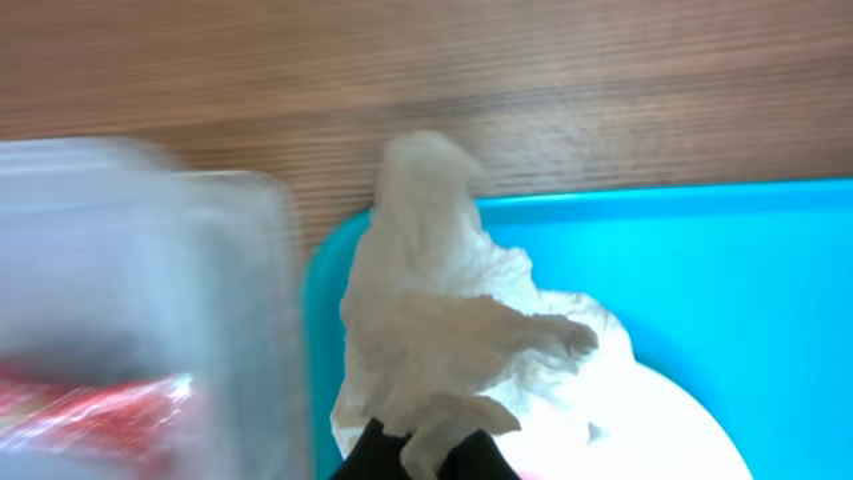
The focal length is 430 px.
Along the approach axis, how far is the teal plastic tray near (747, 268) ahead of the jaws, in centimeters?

about 9.7 cm

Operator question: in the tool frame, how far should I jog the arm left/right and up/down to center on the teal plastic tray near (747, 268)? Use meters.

right: 0.143 m, then down: 0.023 m

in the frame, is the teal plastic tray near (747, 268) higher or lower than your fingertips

higher

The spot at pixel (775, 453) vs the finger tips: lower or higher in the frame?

lower

